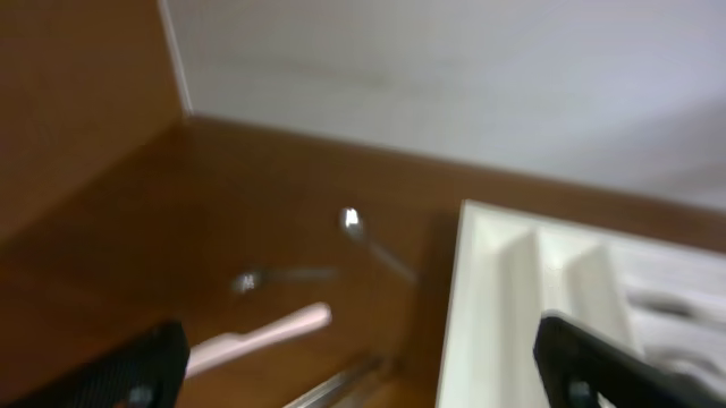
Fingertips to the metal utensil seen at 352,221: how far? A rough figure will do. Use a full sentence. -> The distance from the fingertips to the metal utensil seen at 352,221 is 0.43 meters.
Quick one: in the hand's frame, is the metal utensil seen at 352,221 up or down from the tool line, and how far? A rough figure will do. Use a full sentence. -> The TCP, moving up or down in gripper coordinates to center on the metal utensil seen at 352,221, needs to go 0.18 meters down.
